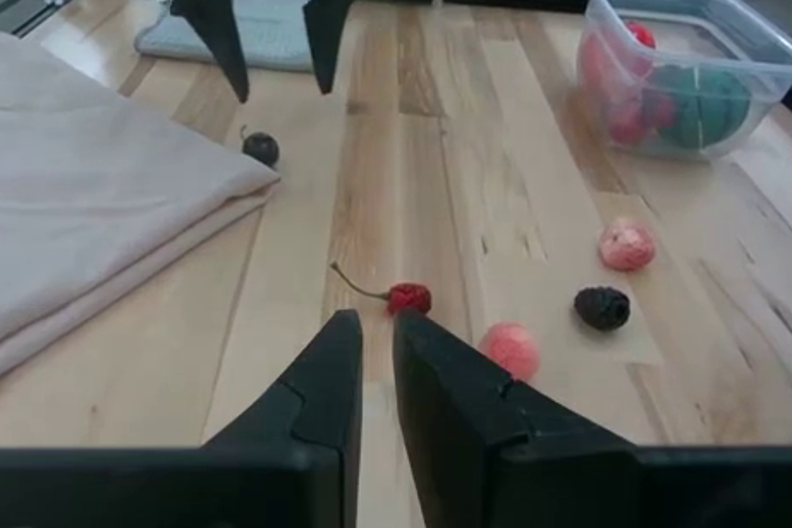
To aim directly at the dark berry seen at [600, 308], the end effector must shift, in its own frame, down.
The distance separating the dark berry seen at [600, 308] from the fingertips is 21.8cm.
